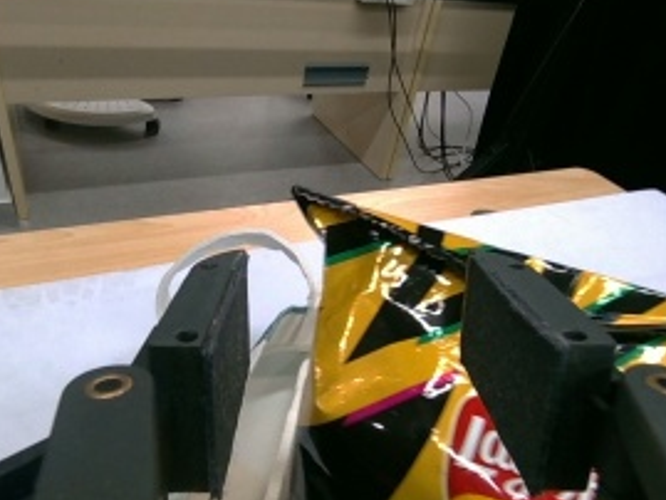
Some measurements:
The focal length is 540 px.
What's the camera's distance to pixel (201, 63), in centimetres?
Maybe 139.0 centimetres.
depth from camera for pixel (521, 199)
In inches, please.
The depth is 25.3 inches.
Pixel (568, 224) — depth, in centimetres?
Approximately 57.7 centimetres.
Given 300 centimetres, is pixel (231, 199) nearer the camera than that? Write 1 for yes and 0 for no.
1
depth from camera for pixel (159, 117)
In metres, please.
Maybe 2.019 metres.
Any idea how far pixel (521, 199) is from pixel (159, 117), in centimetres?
~169.2 centimetres
